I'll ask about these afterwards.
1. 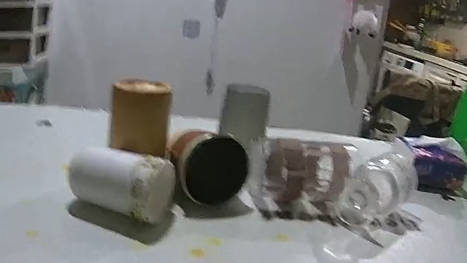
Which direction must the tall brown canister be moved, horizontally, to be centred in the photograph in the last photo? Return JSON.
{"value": "right"}
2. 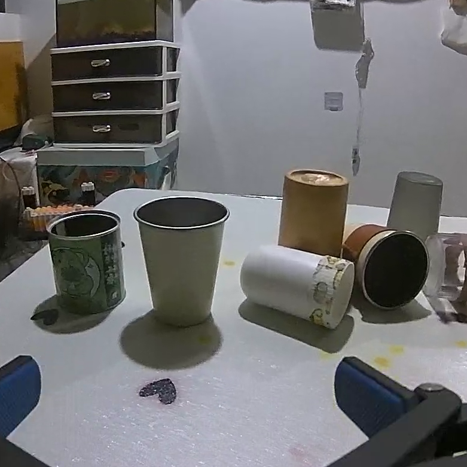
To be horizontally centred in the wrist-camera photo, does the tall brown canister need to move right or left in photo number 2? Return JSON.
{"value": "left"}
